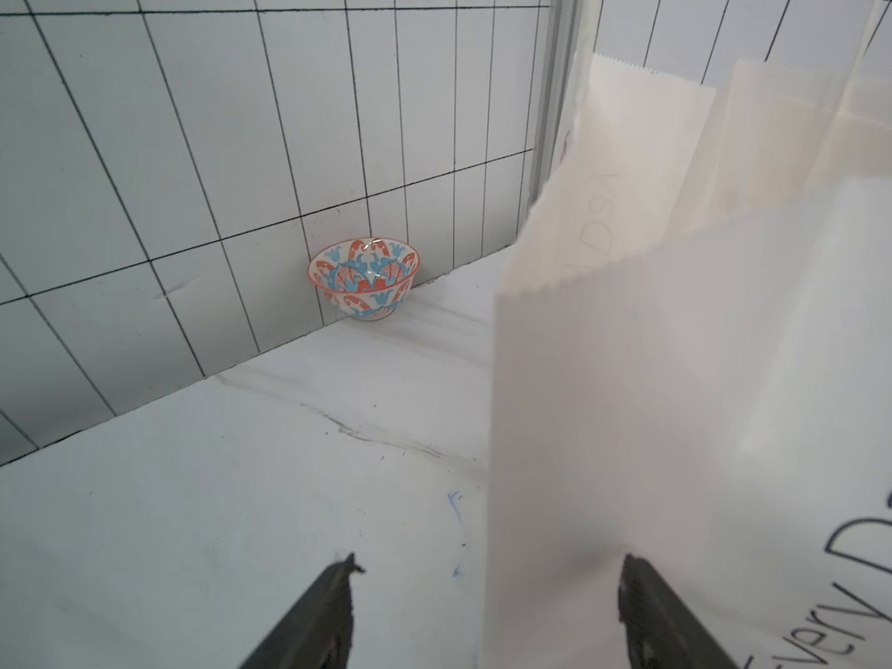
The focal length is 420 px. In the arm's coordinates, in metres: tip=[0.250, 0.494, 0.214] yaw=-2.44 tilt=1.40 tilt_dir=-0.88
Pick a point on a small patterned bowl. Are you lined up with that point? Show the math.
Small patterned bowl: at (360, 272)
Where the gripper would land, going straight down: (487, 585)
Gap right in the image: about -0.134 m
Gap up in the image: about 0.378 m
Image right, in the arm's axes = (cos(yaw), sin(yaw)) = (cos(-2.44), sin(-2.44)) = (-0.764, -0.645)
Image up, in the arm's axes = (-sin(yaw), cos(yaw)) = (0.645, -0.764)
Move = gap right * image right + gap up * image up = -0.134 * (-0.764, -0.645) + 0.378 * (0.645, -0.764) = (0.346, -0.202) m
Target = tip + move = (0.250, 0.494) + (0.346, -0.202) = (0.596, 0.292) m
Distance to move = sqrt(0.346^2 + (-0.202)^2) = 0.401 m
Lined up (within 0.02 m)? 0.401 >= 0.02, so no
